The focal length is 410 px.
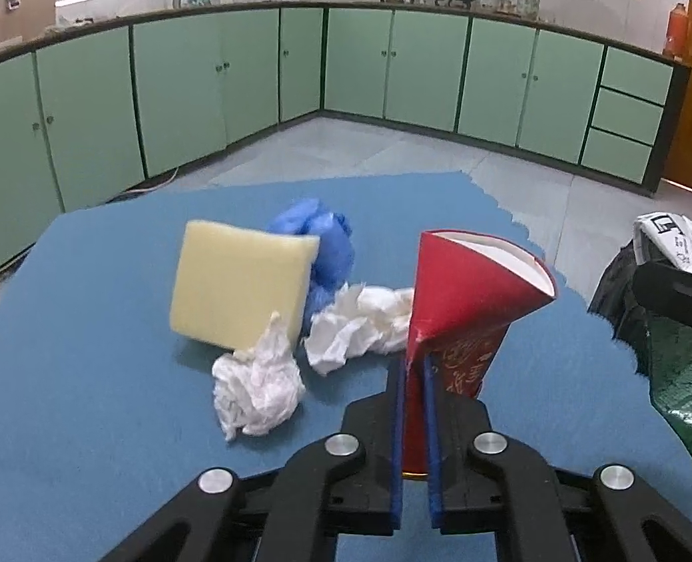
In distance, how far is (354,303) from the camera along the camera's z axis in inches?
10.47

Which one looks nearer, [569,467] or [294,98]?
[569,467]

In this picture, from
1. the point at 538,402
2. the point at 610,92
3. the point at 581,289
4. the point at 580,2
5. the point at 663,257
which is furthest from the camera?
the point at 580,2

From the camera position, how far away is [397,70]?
2.113 meters

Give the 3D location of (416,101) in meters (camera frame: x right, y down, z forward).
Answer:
(0.382, -1.031, 2.160)

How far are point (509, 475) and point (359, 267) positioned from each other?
0.299 metres

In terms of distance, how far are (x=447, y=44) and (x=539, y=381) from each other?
2140mm

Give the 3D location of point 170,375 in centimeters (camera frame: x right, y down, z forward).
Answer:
(-12.5, 6.6, 26.2)

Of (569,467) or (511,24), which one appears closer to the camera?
(569,467)

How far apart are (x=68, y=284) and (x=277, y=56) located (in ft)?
6.730

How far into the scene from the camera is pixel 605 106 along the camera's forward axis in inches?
62.78

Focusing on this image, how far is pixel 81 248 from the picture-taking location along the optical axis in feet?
1.266

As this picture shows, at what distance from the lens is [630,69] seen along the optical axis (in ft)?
4.643

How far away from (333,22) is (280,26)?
1.418 feet

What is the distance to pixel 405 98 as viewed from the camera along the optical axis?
2.187 meters

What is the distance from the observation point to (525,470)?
68 millimetres

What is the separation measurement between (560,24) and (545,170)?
0.996 m

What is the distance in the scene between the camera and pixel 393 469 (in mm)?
77

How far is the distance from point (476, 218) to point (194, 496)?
414 millimetres

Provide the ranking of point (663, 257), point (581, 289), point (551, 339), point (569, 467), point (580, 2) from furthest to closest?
point (580, 2)
point (581, 289)
point (551, 339)
point (569, 467)
point (663, 257)

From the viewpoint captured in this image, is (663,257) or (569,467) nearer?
(663,257)

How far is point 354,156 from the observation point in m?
1.949

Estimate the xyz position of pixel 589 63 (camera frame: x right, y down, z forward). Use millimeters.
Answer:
(1156, -1071, 1522)
